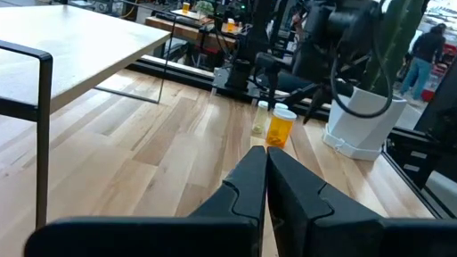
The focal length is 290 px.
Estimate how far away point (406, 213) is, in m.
0.459
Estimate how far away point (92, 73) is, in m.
0.253
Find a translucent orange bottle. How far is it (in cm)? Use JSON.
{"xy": [284, 117], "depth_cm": 55.2}
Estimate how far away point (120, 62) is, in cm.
31.3
